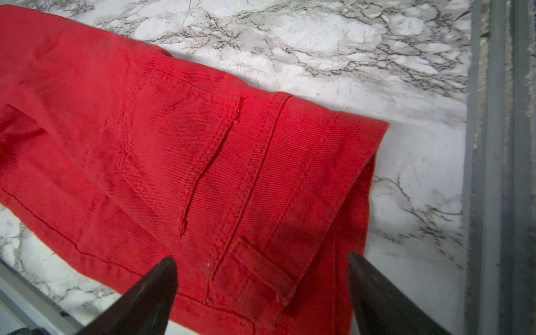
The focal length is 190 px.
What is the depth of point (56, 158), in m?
0.245
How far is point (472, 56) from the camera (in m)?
0.162
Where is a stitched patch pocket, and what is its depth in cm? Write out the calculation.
Pixel: (179, 119)
Opposite edges: (141, 198), (193, 85)
Size in the image = sqrt((193 - 141)^2 + (198 - 85)^2) = 124 px
Physical size: about 11.4 cm
Distance = focal length * physical size / size in the image = 190 * 11.4 / 124 = 17.5 cm
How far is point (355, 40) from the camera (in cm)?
19.5
